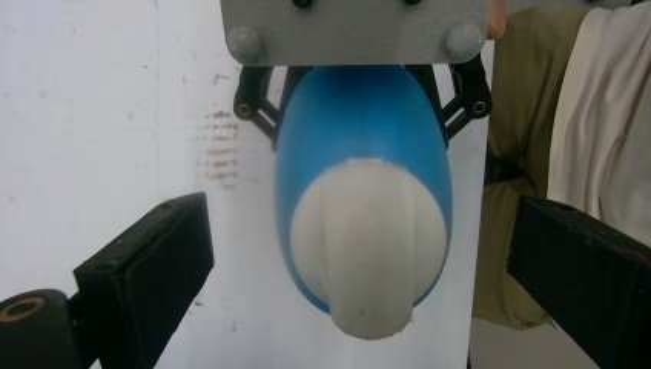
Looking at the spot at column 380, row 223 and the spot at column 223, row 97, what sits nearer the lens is the spot at column 380, row 223.
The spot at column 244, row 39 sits 68mm from the camera.
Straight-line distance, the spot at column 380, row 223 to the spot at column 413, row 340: 281mm.
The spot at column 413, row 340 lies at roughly 309mm from the camera.
